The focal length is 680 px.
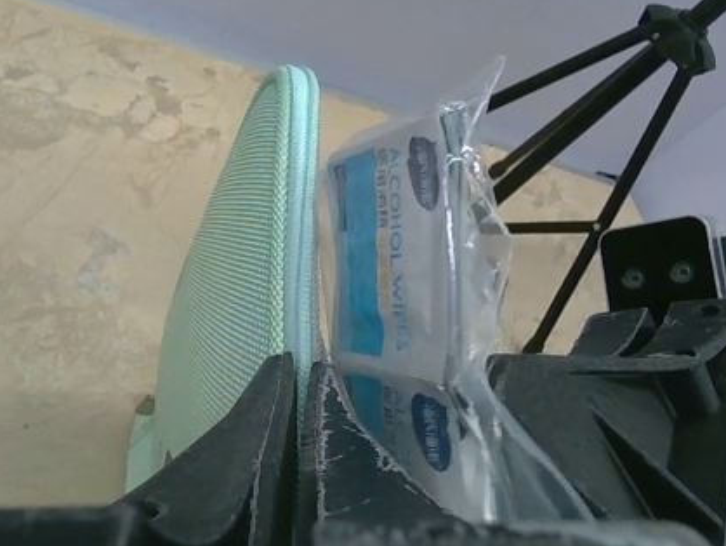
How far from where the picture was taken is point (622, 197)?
57.7 cm

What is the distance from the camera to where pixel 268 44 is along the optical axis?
702 mm

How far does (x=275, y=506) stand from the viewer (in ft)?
0.262

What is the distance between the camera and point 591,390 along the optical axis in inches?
6.31

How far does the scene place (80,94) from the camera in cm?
55.3

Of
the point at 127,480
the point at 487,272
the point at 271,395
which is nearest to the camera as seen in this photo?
the point at 271,395

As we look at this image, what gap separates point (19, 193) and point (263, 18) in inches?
12.56

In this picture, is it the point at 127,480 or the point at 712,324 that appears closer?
the point at 712,324

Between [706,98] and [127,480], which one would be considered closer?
[127,480]

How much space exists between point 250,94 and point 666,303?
50.5cm

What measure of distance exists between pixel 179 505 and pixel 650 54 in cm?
55.2

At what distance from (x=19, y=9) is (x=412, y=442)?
1.920 feet

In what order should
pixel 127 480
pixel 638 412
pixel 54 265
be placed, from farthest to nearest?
pixel 54 265, pixel 127 480, pixel 638 412

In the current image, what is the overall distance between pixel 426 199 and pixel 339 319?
0.036 metres

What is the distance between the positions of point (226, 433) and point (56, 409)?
0.366 metres

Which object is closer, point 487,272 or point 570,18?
point 487,272

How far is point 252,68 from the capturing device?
0.692 meters

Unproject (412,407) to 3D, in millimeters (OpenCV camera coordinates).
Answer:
(10, 27, 138)

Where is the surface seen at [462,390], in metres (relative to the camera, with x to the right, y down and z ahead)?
(0.019, 0.022, 0.131)

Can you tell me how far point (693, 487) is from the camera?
177mm

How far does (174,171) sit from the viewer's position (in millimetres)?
564

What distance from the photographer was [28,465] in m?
0.391

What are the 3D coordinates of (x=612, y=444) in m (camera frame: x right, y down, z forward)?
(0.058, 0.040, 0.160)
